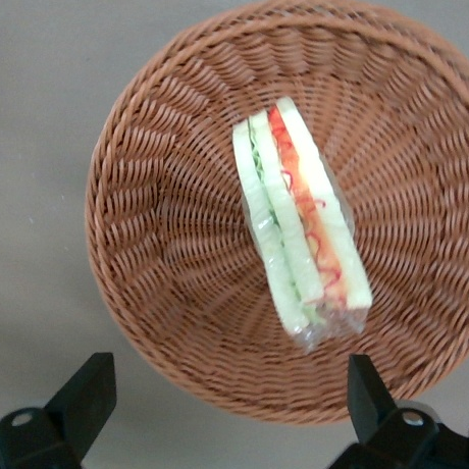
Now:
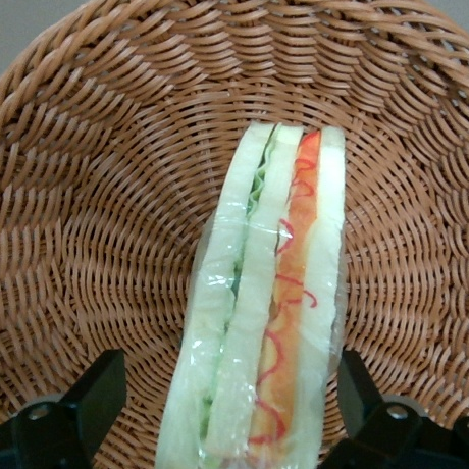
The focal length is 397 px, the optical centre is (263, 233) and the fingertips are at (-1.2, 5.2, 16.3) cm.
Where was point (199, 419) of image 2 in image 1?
[293, 293]
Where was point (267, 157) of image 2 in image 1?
[254, 141]
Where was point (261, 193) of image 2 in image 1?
[262, 163]
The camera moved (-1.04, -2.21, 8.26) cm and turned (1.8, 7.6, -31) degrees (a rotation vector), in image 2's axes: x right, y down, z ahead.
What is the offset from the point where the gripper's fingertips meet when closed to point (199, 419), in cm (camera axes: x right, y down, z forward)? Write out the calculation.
Same point in image 1: (293, 293)
Lens distortion: small
Without the rotation = (293, 293) rotated by (-1.8, -7.6, 31) degrees = (204, 298)
Shift in y = 298 − 419 = -121 px
Pixels from centre = 298 − 233 = 65 px
Depth = (focal length × move down − pixels from centre × move ahead) ÷ shift = (397 × (-2.21) − 65 × 8.26) ÷ (-121) = (-877.37 − 536.9) ÷ (-121) = -1414.27 ÷ (-121) = 11.7 cm
Right of the camera = (x − centre x) × depth ÷ focal length = (199 − 263) × 11.7 ÷ 397 = -1.9 cm
Down from the camera = (y − centre y) × depth ÷ focal length = (419 − 233) × 11.7 ÷ 397 = 5.5 cm
From the fingertips = (right, down, depth) − fingertips = (-1.9, 5.5, 11.7) − (-1.2, 5.2, 16.3) = (-0.7, 0.3, -4.6) cm
Between the fingers? maybe
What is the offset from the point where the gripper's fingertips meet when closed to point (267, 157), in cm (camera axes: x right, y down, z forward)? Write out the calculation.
Same point in image 1: (254, 141)
Lens distortion: small
Without the rotation = (254, 141) rotated by (-1.8, -7.6, 31) degrees = (249, 148)
Shift in x = 249 − 267 = -18 px
Pixels from centre = 249 − 263 = -14 px
Depth = (focal length × move right − pixels from centre × move ahead) ÷ shift = (397 × (-1.04) − (-14) × 8.26) ÷ (-18) = (-412.88 − (-115.64)) ÷ (-18) = -297.24 ÷ (-18) = 16.5 cm
Right of the camera = (x − centre x) × depth ÷ focal length = (267 − 263) × 16.5 ÷ 397 = 0.2 cm
Down from the camera = (y − centre y) × depth ÷ focal length = (157 − 233) × 16.5 ÷ 397 = -3.2 cm
From the fingertips = (right, down, depth) − fingertips = (0.2, -3.2, 16.5) − (-1.2, 5.2, 16.3) = (1.4, -8.4, 0.2) cm
Between the fingers? no
